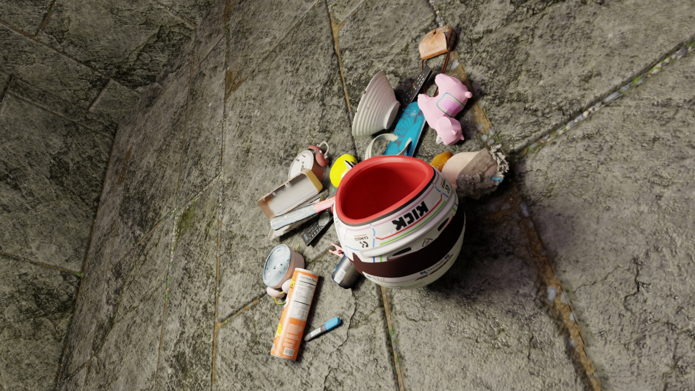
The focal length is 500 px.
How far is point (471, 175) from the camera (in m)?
0.939
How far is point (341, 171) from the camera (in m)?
1.284
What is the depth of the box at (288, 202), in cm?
137.2
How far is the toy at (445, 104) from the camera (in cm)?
108.8
